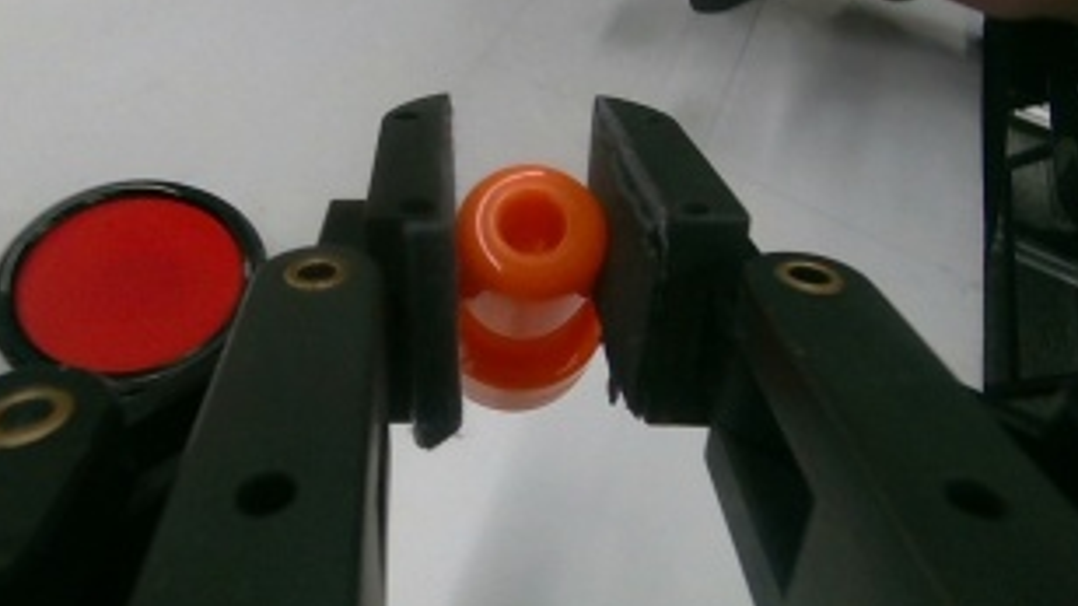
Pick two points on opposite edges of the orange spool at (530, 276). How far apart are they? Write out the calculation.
Real size: about 3.5 cm
Endpoints: (530, 166), (530, 408)
Size in the image = 408 - 166 = 242 px
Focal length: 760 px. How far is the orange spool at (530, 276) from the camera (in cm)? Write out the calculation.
Depth = focal length * real size / size in the image = 760 * 3.5 / 242 = 11.0 cm
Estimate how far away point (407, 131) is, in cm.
10.1
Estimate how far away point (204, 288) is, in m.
0.199
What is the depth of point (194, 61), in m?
0.269
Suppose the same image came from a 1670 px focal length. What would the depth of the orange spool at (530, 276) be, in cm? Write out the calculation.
Depth = focal length * real size / size in the image = 1670 * 3.5 / 242 = 24.2 cm
